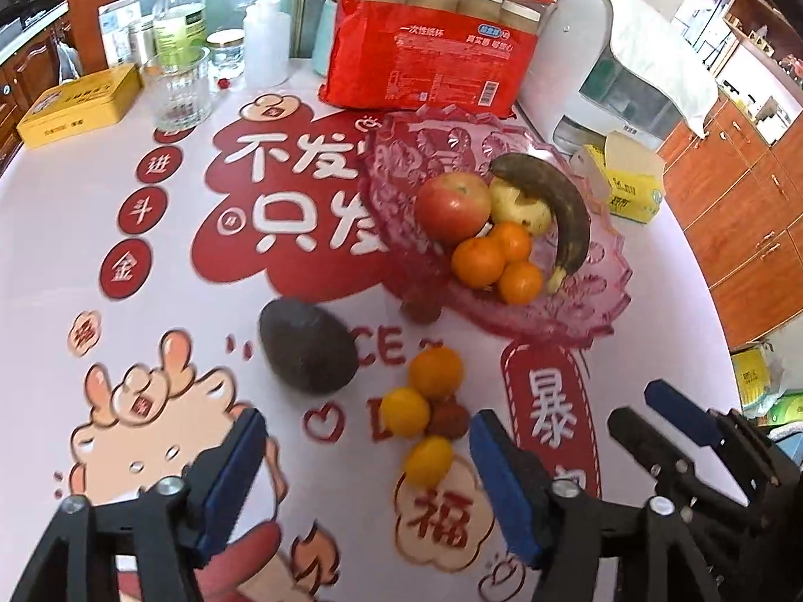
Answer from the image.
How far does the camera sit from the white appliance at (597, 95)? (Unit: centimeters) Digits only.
33.7
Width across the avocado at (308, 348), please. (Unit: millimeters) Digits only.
71
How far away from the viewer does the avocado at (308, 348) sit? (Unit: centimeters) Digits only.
21.1
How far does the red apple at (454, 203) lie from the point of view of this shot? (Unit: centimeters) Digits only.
27.9
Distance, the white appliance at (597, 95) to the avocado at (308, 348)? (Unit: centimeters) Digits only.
49.6
